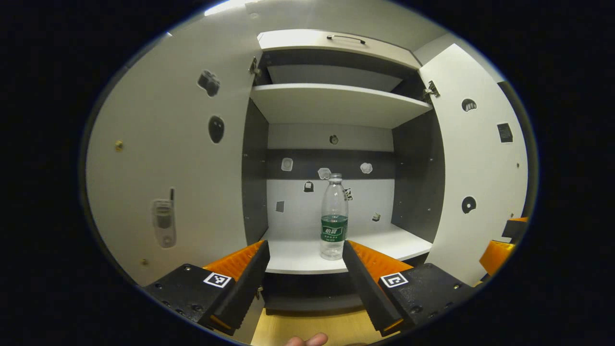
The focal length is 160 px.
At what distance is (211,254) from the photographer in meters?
0.136

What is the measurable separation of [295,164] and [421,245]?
50.3 centimetres

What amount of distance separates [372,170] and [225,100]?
52.0 cm

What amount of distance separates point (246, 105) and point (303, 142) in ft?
0.965

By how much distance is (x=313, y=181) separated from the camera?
1.734 ft

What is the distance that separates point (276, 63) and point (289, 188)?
475 mm

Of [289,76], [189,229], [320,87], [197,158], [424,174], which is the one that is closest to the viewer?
[189,229]

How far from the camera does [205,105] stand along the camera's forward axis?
129 mm

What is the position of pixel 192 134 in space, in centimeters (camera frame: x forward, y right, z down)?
(11.8, -11.6, -4.7)

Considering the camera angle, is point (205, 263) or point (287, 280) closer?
point (205, 263)

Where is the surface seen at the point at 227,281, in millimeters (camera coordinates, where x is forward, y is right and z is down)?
(60, -46, 71)

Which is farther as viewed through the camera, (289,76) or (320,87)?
(289,76)

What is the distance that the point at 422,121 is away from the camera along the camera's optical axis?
34.6 centimetres

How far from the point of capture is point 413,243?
0.325 meters

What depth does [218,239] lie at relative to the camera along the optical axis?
162 mm

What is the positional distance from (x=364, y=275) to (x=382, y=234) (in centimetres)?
44.5

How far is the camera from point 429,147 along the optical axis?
332 millimetres

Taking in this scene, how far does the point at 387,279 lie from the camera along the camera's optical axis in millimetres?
61

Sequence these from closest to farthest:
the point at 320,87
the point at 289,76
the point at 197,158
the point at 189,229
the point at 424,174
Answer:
the point at 189,229 → the point at 197,158 → the point at 320,87 → the point at 424,174 → the point at 289,76

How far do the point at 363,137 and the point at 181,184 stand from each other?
0.571 m

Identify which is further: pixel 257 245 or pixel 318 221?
pixel 318 221

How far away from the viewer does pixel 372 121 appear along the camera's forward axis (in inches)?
19.08

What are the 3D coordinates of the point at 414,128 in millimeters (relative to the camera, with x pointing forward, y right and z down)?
(394, 356, -178)
